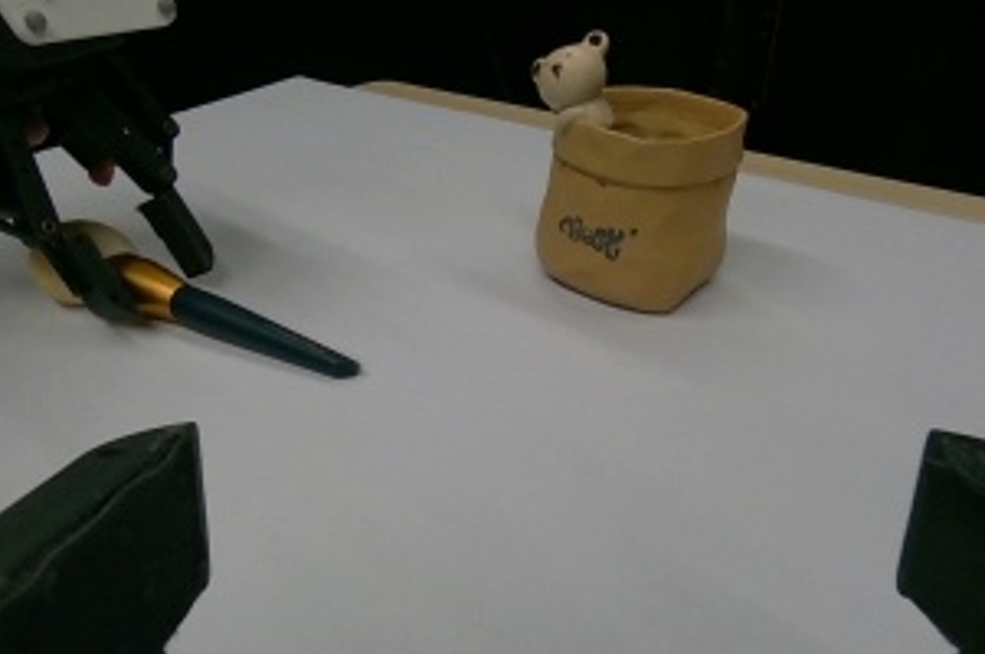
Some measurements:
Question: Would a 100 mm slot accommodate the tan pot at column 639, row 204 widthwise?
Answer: Yes

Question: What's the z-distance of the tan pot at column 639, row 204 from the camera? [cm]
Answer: Around 28.3 cm.

